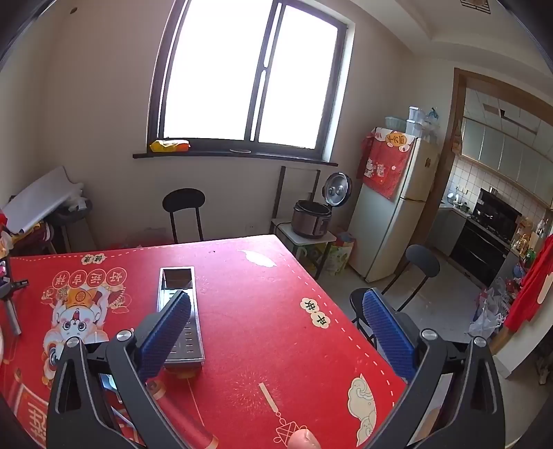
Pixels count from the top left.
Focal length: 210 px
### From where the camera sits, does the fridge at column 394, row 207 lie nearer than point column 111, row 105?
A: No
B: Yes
A

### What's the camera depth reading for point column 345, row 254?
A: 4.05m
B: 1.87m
B

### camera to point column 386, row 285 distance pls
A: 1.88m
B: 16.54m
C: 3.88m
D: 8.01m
A

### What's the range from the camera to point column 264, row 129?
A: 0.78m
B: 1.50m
B

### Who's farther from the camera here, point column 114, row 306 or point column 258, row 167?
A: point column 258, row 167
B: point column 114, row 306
A

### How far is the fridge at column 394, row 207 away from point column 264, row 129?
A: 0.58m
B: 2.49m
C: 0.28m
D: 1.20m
D

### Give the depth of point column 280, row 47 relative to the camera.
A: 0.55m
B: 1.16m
B

